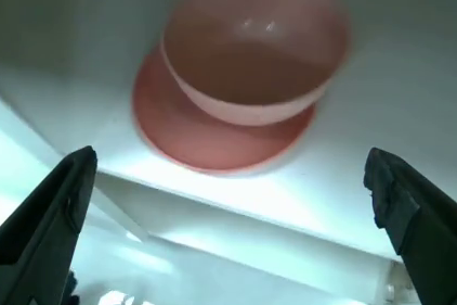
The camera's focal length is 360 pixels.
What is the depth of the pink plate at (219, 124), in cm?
30.9
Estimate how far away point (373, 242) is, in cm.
26.3
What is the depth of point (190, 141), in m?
0.294
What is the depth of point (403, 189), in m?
0.102
